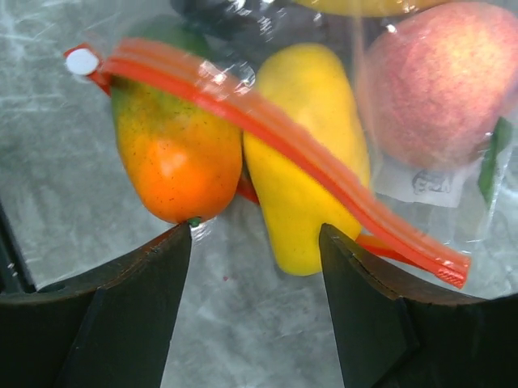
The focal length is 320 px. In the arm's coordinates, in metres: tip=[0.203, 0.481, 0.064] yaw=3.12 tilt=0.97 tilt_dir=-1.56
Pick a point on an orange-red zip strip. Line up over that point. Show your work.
Orange-red zip strip: at (267, 133)
Going straight down, the gripper lands at: (261, 229)
Offset right in the picture ≈ 0.008 m
Offset up in the picture ≈ 0.039 m
Picture right, in the arm's axes = (cos(yaw), sin(yaw)) = (cos(3.12), sin(3.12)) = (-1.000, 0.022)
Picture up, in the arm's axes = (-sin(yaw), cos(yaw)) = (-0.022, -1.000)
Move = offset right × picture right + offset up × picture up = 0.008 × (-1.000, 0.022) + 0.039 × (-0.022, -1.000) = (-0.009, -0.039) m
New position = tip + move = (0.203, 0.481) + (-0.009, -0.039) = (0.194, 0.442) m
Distance to move = √((-0.009)² + (-0.039)²) = 0.040 m
Already lined up (within 0.02 m)? 0.040 ≥ 0.02, so no
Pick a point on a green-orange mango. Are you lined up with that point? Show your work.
Green-orange mango: at (174, 154)
Going straight down, the gripper lands at: (261, 229)
Offset right in the picture ≈ -0.033 m
Offset up in the picture ≈ 0.033 m
Picture right, in the arm's axes = (cos(yaw), sin(yaw)) = (cos(3.12), sin(3.12)) = (-1.000, 0.022)
Picture up, in the arm's axes = (-sin(yaw), cos(yaw)) = (-0.022, -1.000)
Move = offset right × picture right + offset up × picture up = -0.033 × (-1.000, 0.022) + 0.033 × (-0.022, -1.000) = (0.032, -0.034) m
New position = tip + move = (0.203, 0.481) + (0.032, -0.034) = (0.235, 0.447) m
Distance to move = √(0.032² + (-0.034)²) = 0.047 m
Lined up (within 0.02 m)? 0.047 ≥ 0.02, so no
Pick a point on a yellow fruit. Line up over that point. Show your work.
Yellow fruit: at (301, 202)
Going straight down, the gripper lands at: (261, 229)
Offset right in the picture ≈ 0.022 m
Offset up in the picture ≈ 0.013 m
Picture right, in the arm's axes = (cos(yaw), sin(yaw)) = (cos(3.12), sin(3.12)) = (-1.000, 0.022)
Picture up, in the arm's axes = (-sin(yaw), cos(yaw)) = (-0.022, -1.000)
Move = offset right × picture right + offset up × picture up = 0.022 × (-1.000, 0.022) + 0.013 × (-0.022, -1.000) = (-0.022, -0.013) m
New position = tip + move = (0.203, 0.481) + (-0.022, -0.013) = (0.181, 0.468) m
Distance to move = √((-0.022)² + (-0.013)²) = 0.026 m
Already lined up (within 0.02 m)? 0.026 ≥ 0.02, so no
